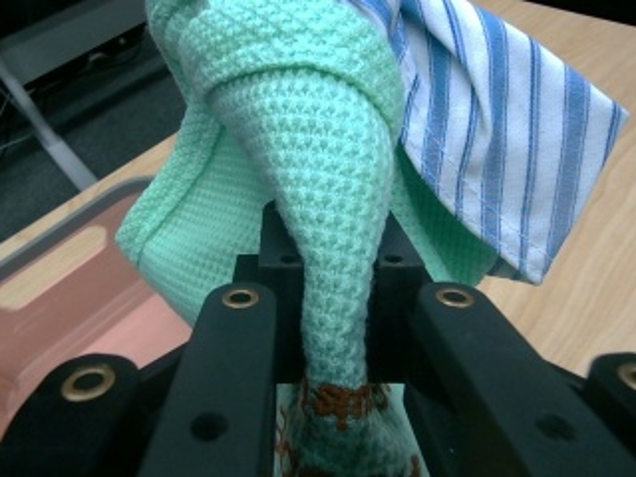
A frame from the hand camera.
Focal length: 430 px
(1) Where along the depth axis is the surface at (x=301, y=144), counting from the camera?
Solution: 8.6 cm
(2) Where along the depth axis is the surface at (x=454, y=66), counting from the camera?
Solution: 13.3 cm
(3) Where along the depth axis is the surface at (x=207, y=199), counting from the camera?
Solution: 12.4 cm
(4) Where along the depth axis is the surface at (x=307, y=48), counting from the camera?
Solution: 8.8 cm
(5) Where along the depth axis is the surface at (x=275, y=40), counting from the camera?
Solution: 8.8 cm
(6) Where along the depth axis is the surface at (x=356, y=235), counting from the camera?
Solution: 8.5 cm
(7) What's the 3D distance the surface at (x=207, y=199) to the surface at (x=301, y=144)?
Solution: 4.8 cm
